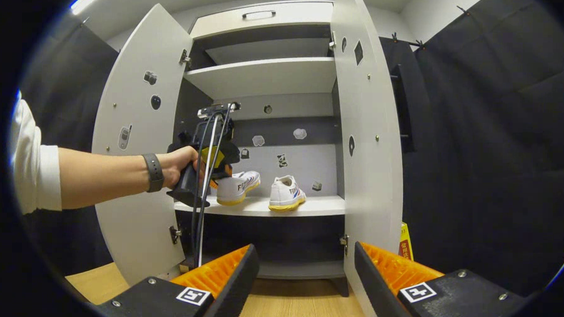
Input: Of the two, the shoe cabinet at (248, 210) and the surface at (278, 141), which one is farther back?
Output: The surface at (278, 141)
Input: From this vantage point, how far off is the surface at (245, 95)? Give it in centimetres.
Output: Around 79.2 cm
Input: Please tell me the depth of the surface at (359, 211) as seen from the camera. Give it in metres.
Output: Around 0.321 m
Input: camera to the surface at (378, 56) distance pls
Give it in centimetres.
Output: Around 20.6 cm
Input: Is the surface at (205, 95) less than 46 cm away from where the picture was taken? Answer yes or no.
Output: No
